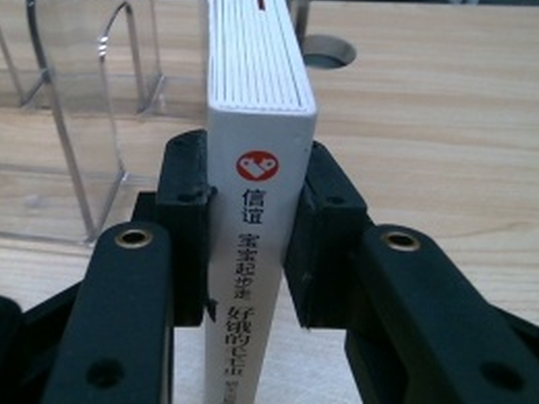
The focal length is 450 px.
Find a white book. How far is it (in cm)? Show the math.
Position in the image: (262, 100)
Edges: (208, 155), (307, 155)
Span in pixels = 307 - 208 = 99 px
Real span: about 1.6 cm
Depth = focal length * real span / span in pixels = 450 * 1.6 / 99 = 7.3 cm
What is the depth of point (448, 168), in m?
0.238
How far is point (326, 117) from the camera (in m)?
0.274
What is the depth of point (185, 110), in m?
0.284
